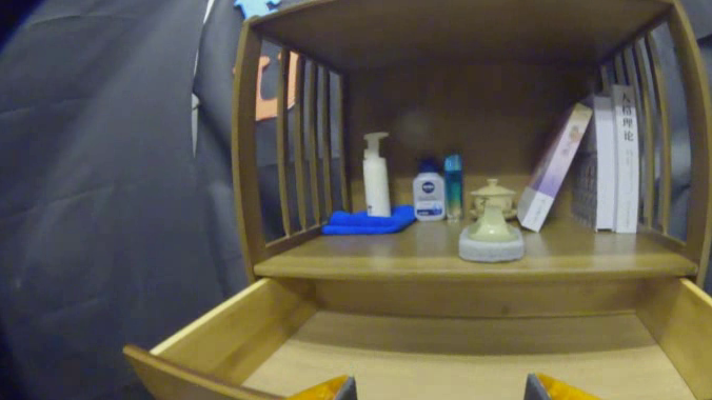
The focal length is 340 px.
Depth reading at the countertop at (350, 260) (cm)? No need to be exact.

The countertop at (350, 260) sits 40 centimetres from the camera.

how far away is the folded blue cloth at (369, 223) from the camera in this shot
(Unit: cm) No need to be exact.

In this image, the depth of the folded blue cloth at (369, 223) is roughly 56 centimetres.

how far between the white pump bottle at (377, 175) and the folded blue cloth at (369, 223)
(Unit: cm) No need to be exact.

The folded blue cloth at (369, 223) lies at a distance from the white pump bottle at (377, 175) of about 11 centimetres.

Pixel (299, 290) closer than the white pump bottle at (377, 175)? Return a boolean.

True

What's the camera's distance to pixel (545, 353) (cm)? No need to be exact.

The depth of pixel (545, 353) is 30 centimetres.

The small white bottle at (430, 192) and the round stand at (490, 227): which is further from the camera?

Given the small white bottle at (430, 192) and the round stand at (490, 227), the farther one from the lens is the small white bottle.

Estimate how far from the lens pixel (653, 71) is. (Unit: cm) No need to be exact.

By my estimate, pixel (653, 71) is 29 centimetres from the camera.

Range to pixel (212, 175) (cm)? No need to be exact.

Pixel (212, 175) sits 114 centimetres from the camera.

